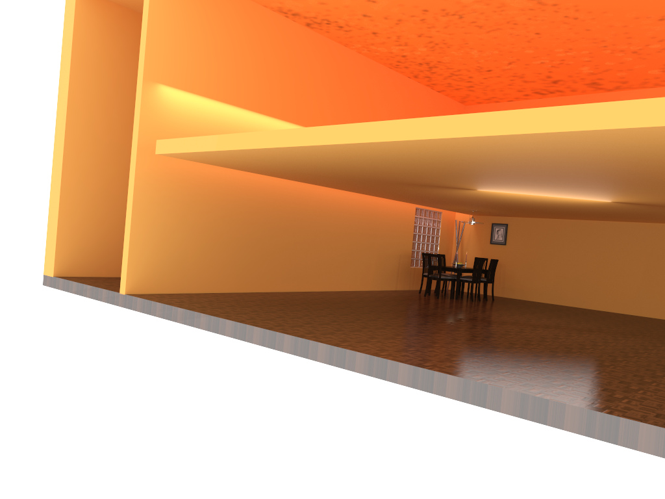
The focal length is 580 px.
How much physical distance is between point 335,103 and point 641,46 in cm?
476

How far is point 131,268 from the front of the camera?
23.4 feet

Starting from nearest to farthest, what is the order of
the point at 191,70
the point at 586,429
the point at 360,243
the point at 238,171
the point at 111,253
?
the point at 586,429
the point at 191,70
the point at 238,171
the point at 111,253
the point at 360,243

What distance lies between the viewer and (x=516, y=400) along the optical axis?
12.5 feet

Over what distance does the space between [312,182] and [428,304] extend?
274cm

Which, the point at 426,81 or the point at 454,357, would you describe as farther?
the point at 426,81

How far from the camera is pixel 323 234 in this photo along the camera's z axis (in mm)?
9762

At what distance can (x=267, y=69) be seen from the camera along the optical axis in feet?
28.0

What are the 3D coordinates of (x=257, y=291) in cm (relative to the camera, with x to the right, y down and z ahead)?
(-114, 64, 874)

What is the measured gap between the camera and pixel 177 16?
7.34 metres

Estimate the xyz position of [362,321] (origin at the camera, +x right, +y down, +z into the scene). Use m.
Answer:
(0.34, 0.82, 6.56)

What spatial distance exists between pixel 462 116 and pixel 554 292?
27.6 feet

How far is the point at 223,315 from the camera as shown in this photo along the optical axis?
19.9 feet

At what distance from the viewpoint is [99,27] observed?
28.3 feet

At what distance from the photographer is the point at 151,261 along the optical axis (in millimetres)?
7336

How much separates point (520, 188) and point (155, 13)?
16.3ft

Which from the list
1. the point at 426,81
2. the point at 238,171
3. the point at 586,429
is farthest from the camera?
the point at 426,81

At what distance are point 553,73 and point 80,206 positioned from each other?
27.1 feet

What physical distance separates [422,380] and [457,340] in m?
1.61

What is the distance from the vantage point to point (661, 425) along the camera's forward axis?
329 centimetres

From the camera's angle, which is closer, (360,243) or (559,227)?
(360,243)

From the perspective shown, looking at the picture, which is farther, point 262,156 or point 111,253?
point 111,253

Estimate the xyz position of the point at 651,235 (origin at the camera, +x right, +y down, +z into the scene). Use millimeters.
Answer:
(5812, -254, 10486)
